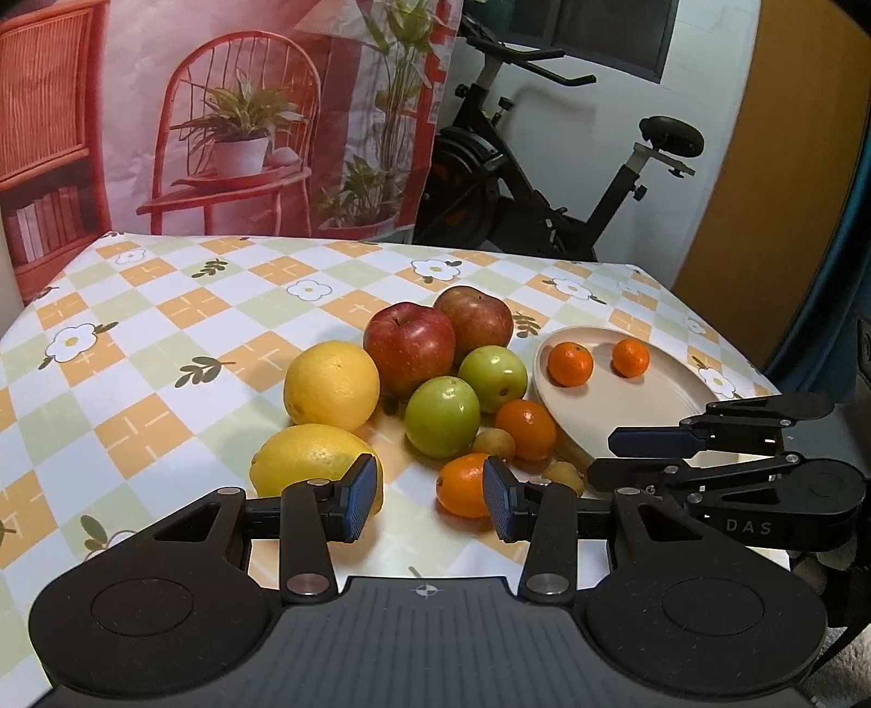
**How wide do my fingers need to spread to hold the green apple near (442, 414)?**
About 1.7 inches.

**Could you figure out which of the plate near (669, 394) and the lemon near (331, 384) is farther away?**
The plate.

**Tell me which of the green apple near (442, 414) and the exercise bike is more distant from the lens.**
The exercise bike.

